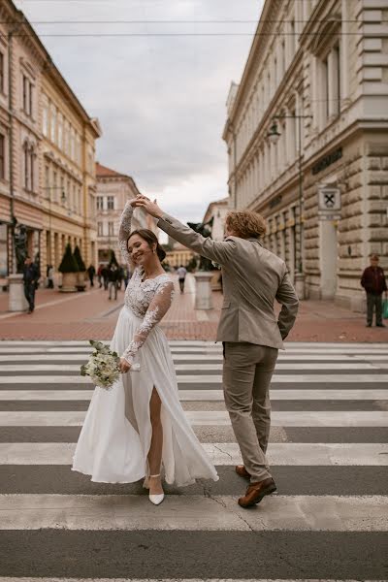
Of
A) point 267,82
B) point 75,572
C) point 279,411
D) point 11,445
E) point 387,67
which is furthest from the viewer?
point 267,82

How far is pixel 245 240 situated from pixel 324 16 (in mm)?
21290

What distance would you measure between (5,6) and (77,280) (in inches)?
580

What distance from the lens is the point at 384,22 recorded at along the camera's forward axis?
1823cm

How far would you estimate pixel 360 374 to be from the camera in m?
8.00

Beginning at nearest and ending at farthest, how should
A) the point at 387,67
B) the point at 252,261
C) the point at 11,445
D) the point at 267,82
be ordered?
the point at 252,261 < the point at 11,445 < the point at 387,67 < the point at 267,82

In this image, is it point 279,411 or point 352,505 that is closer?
point 352,505

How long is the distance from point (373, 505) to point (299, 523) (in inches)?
21.9

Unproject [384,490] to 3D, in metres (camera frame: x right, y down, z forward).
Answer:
(1.26, 1.31, 3.85)

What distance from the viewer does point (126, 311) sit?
3814mm

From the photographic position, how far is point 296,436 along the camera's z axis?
5.11 meters

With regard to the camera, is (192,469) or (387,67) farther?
(387,67)

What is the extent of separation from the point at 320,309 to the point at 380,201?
392 centimetres

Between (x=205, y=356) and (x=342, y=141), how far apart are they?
12816mm

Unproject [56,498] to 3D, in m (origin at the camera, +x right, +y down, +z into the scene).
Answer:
(-0.88, 1.32, 3.74)

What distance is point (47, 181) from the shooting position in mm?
42938

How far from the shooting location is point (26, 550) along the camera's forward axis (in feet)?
9.91

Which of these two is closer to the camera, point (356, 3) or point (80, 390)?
point (80, 390)

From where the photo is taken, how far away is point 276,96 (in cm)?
3284

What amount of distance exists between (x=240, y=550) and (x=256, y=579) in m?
0.29

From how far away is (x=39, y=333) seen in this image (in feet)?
43.0

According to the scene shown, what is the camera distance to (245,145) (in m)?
50.5

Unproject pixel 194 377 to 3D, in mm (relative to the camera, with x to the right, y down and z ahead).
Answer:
(6, 1155, 7770)
